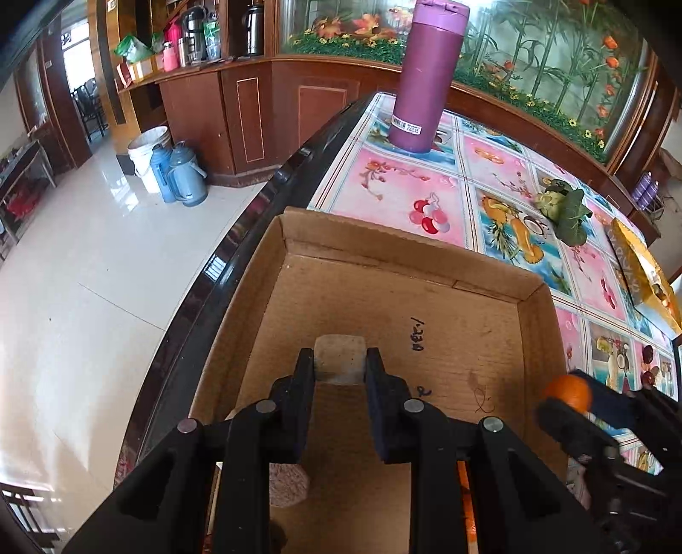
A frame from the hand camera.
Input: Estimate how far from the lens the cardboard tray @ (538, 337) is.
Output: 15.1 centimeters
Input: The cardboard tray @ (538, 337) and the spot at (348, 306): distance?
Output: 14.5 centimeters
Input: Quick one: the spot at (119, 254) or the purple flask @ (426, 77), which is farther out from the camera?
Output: the spot at (119, 254)
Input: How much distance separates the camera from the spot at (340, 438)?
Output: 12.4 centimeters
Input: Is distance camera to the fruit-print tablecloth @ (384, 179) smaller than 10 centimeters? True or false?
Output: false
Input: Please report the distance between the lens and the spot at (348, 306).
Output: 16.7 centimeters
